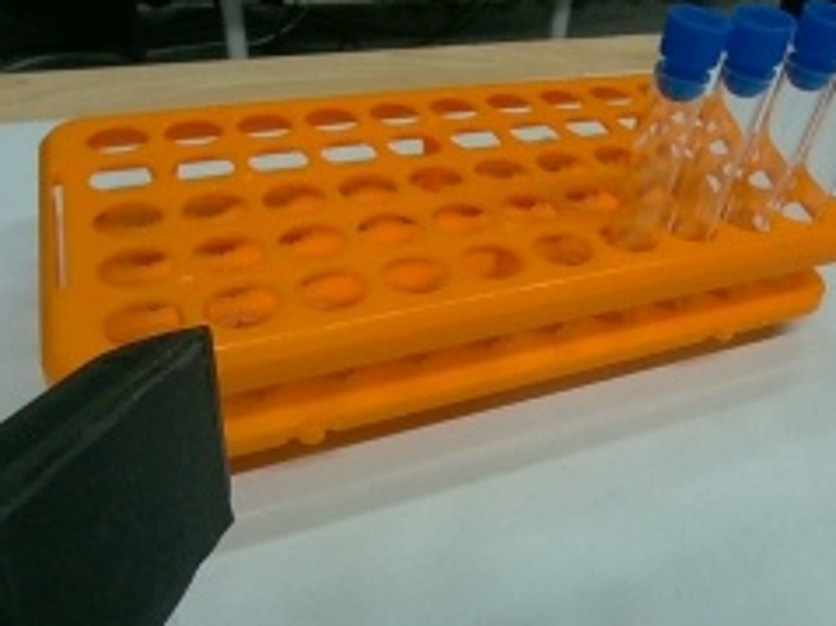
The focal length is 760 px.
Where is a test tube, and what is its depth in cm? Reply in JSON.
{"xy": [764, 22], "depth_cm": 19.3}
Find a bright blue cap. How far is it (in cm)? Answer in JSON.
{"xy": [697, 29], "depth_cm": 18.2}
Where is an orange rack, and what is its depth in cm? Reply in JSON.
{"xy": [358, 229], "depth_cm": 21.8}
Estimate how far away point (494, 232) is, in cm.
22.4
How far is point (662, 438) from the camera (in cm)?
23.7
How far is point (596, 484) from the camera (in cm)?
22.1
